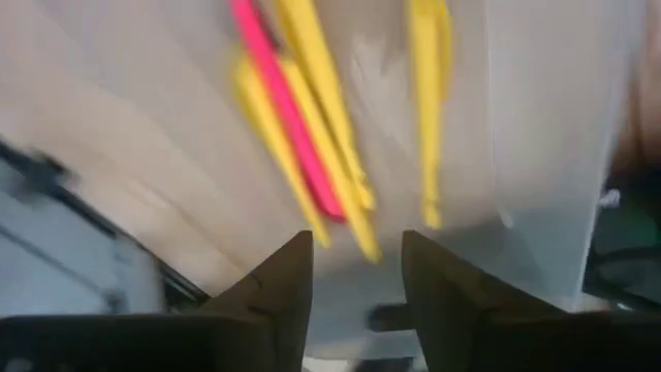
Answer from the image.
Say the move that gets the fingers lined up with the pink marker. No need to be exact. 0.03 metres to the left / 0.03 metres up
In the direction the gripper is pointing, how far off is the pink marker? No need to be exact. 0.08 metres
